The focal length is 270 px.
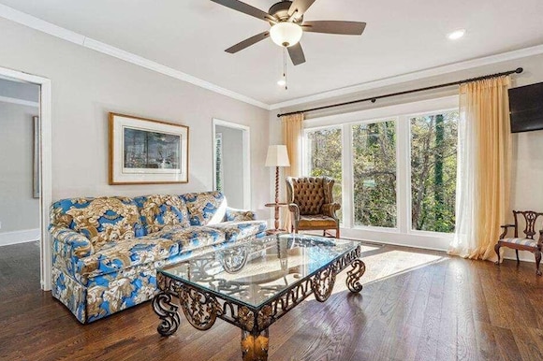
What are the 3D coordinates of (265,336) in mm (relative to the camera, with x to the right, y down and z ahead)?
(-31, 793, 1381)

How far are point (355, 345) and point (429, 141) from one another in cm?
338

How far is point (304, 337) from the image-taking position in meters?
1.82

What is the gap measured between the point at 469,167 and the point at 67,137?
4.71 meters

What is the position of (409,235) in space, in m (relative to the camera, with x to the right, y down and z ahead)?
(2.09, 0.83, 4.15)

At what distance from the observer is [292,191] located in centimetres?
440

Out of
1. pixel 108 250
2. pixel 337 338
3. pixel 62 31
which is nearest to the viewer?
pixel 337 338

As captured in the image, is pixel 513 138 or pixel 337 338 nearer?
pixel 337 338

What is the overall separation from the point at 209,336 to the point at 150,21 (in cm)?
276

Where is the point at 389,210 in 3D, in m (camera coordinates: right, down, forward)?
(1.90, 0.49, 4.38)

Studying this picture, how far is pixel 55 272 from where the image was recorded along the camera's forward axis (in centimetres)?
242

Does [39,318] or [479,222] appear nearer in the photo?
[39,318]

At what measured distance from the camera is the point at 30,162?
4.61 metres

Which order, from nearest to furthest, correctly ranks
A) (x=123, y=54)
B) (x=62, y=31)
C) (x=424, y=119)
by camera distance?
(x=62, y=31) → (x=123, y=54) → (x=424, y=119)

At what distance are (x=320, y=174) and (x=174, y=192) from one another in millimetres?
2607

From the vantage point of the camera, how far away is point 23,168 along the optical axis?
15.0 ft

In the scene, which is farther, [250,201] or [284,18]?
[250,201]

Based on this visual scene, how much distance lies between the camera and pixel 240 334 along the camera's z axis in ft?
6.18

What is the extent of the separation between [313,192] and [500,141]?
8.16ft

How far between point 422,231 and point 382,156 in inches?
50.7

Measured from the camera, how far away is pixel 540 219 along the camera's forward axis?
3.28 meters

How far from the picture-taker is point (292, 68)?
3.73m

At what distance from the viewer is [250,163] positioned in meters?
5.08
